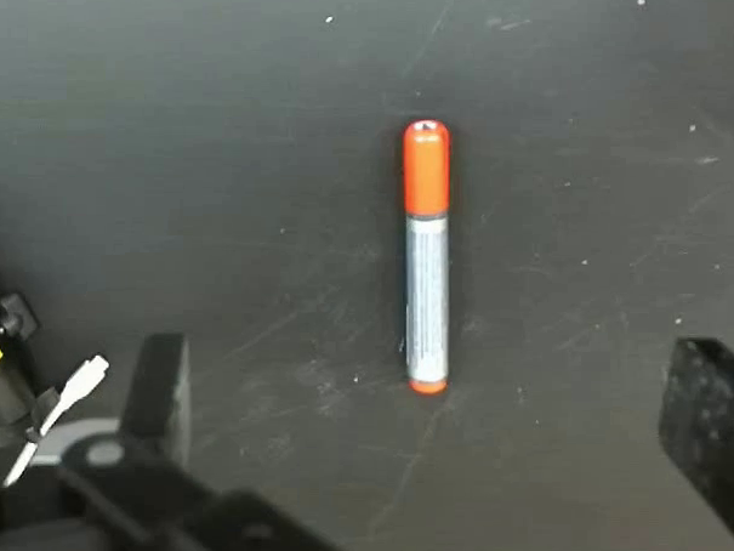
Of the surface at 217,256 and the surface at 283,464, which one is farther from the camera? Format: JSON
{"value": "surface at 283,464"}
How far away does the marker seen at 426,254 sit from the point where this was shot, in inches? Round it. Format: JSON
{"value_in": 15}
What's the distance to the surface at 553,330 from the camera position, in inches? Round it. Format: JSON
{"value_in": 17}
